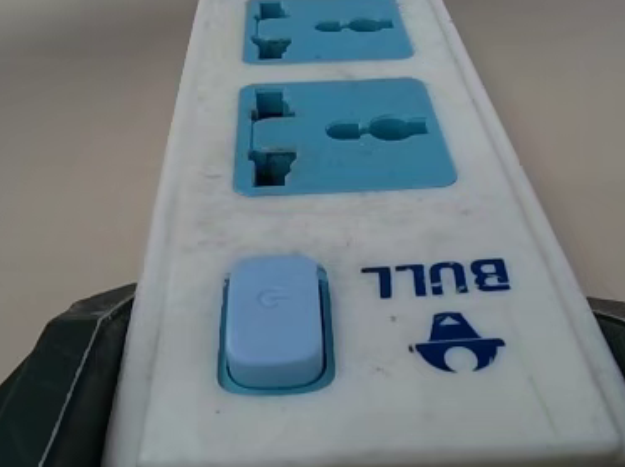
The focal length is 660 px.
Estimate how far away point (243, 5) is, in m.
0.146
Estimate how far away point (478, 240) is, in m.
0.084
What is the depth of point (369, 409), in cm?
6.6
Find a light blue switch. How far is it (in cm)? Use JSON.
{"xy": [272, 325], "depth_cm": 7.1}
